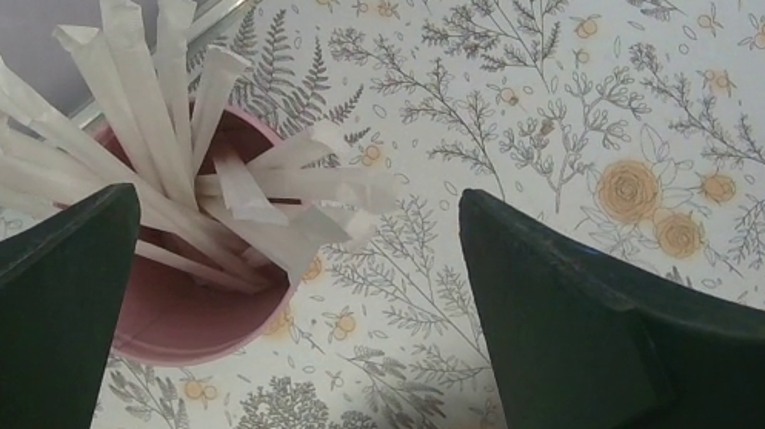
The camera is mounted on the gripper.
Looking down the gripper's axis, the fingertips are behind the pink cup by 32 millimetres.
In the left-right direction, the pink cup is displaced from the claw by 59 millimetres left.
